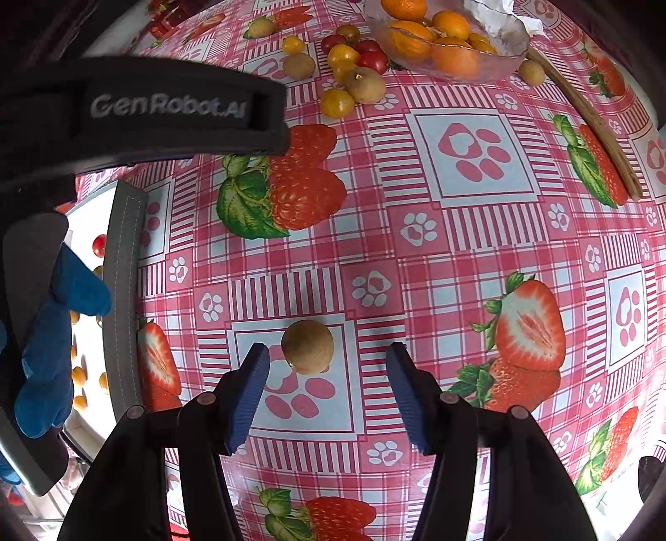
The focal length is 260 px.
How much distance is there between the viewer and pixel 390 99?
0.133m

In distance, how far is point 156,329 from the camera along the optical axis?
0.519 feet

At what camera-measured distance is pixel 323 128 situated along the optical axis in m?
0.142

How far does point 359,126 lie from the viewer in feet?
0.448

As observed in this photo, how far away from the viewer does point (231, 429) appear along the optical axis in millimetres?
67

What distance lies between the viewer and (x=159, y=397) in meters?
0.154

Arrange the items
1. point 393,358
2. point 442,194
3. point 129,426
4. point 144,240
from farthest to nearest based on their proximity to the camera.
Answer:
1. point 144,240
2. point 442,194
3. point 393,358
4. point 129,426

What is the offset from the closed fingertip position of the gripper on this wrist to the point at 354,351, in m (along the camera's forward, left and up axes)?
(-0.002, -0.013, 0.002)

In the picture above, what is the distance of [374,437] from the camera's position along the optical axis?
120 millimetres

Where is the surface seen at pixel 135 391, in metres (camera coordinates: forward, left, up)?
(0.150, 0.154, -0.087)

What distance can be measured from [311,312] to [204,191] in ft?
0.375

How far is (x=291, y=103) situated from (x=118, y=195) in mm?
148

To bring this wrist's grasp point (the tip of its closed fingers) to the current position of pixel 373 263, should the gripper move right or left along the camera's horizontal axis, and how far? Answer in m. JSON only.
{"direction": "right", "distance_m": 0.023}

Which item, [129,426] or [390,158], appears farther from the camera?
[390,158]

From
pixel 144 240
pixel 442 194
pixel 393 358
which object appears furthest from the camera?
pixel 144 240

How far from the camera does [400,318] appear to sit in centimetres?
12.3

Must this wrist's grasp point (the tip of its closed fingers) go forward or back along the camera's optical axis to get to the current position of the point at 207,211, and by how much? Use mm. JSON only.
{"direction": "forward", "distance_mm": 26}

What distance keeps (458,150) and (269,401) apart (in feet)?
0.605

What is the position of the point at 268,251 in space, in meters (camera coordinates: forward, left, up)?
(0.141, 0.033, 0.018)

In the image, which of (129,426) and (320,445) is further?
(320,445)

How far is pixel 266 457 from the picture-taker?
0.132 meters

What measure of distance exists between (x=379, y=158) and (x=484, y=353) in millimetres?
121

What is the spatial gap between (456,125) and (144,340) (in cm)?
27.1

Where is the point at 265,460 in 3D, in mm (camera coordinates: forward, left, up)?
(132, 39, -112)

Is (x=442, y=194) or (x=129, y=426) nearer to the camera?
(x=129, y=426)

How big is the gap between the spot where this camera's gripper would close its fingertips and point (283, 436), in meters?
0.060

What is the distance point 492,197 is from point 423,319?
8.0 centimetres
